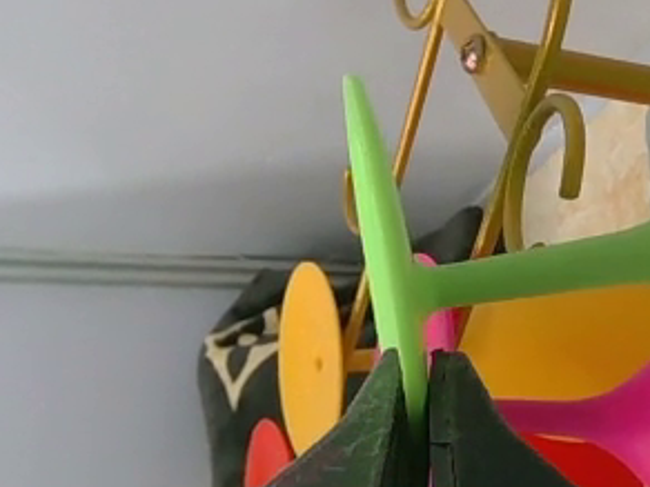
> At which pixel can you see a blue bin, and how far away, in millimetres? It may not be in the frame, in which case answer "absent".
absent
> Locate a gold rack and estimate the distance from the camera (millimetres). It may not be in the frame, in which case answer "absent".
column 633, row 76, 210 millimeters
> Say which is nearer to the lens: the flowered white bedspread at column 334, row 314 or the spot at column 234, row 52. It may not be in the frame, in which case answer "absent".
absent
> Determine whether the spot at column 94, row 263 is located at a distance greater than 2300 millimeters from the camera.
Nope.
